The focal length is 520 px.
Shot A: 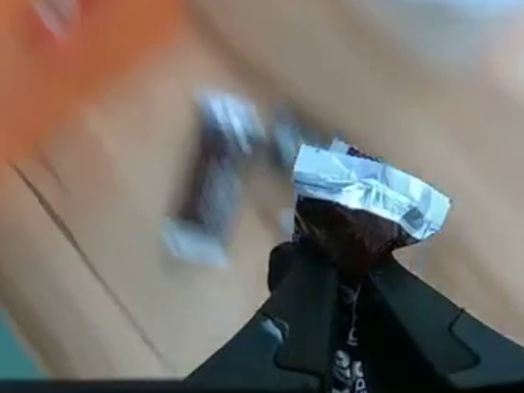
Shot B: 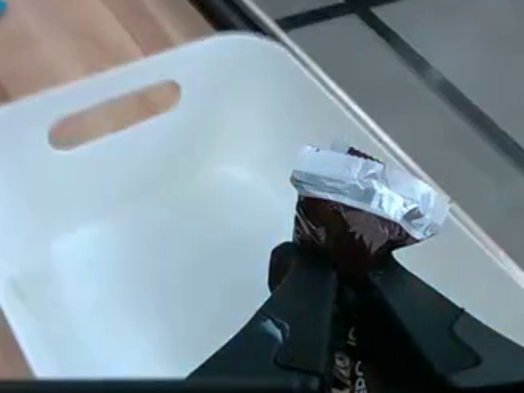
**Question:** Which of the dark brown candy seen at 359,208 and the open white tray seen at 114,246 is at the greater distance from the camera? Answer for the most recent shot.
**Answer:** the open white tray

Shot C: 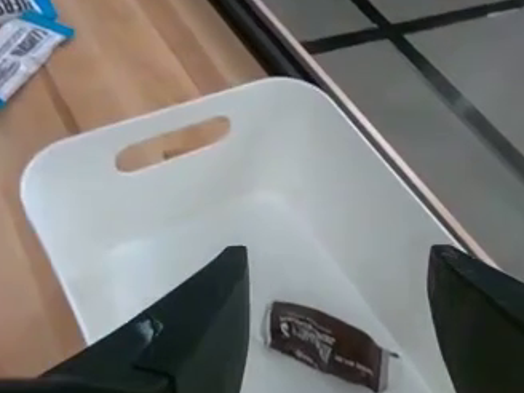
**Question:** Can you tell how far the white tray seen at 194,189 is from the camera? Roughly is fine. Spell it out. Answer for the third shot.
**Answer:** two hundred seventy-one millimetres

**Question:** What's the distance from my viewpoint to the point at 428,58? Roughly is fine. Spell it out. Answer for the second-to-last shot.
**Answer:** one thousand seven hundred seventy-one millimetres

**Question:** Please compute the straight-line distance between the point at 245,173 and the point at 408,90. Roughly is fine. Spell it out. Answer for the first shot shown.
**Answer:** ninety-four millimetres

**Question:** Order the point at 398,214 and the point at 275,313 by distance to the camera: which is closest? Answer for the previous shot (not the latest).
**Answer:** the point at 275,313

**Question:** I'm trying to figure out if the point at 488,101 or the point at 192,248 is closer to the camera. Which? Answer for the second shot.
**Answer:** the point at 192,248

